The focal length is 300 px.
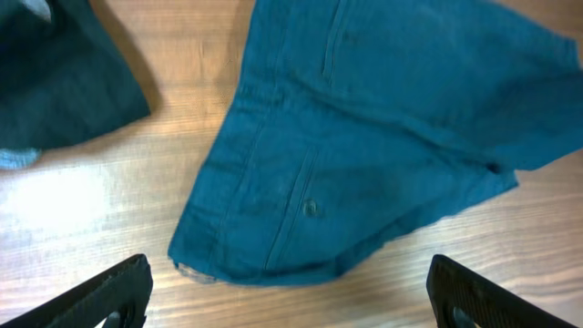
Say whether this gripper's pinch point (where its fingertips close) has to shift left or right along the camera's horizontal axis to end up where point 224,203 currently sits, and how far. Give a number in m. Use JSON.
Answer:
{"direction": "left", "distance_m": 0.068}

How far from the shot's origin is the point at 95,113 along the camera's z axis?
0.244 meters

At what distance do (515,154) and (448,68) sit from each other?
14.8 centimetres

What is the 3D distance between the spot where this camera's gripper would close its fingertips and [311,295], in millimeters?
254

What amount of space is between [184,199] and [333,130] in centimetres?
17.8

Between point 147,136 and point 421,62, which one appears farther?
point 421,62

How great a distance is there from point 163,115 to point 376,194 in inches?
9.88

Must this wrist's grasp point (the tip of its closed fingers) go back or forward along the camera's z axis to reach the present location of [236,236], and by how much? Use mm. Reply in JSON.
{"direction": "forward", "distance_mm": 209}

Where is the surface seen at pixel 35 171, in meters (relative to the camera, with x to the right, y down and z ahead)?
(-0.230, 0.006, 0.262)

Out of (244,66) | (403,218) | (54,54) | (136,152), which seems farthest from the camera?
(403,218)

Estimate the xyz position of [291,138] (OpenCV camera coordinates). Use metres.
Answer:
(-0.001, -0.030, 0.328)

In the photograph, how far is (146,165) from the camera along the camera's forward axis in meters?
0.288

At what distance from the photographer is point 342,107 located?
341 mm

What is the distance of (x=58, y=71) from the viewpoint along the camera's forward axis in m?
0.232

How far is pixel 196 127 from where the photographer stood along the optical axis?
303mm

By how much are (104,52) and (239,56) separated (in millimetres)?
127

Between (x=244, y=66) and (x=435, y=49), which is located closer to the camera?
(x=244, y=66)

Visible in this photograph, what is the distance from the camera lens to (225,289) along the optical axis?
0.299m

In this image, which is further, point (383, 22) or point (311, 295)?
point (383, 22)

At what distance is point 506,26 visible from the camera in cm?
41.3

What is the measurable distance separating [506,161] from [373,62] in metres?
0.226

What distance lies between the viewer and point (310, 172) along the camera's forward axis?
33.2 cm

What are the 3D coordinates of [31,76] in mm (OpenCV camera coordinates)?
(-200, -68, 224)

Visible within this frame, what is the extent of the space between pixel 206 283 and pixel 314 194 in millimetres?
145

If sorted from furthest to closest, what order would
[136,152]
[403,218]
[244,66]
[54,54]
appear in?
1. [403,218]
2. [244,66]
3. [136,152]
4. [54,54]

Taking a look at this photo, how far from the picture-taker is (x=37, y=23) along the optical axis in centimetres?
20.1

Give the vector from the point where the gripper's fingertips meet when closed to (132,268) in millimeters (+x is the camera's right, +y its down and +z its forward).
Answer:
(-45, -4, -11)
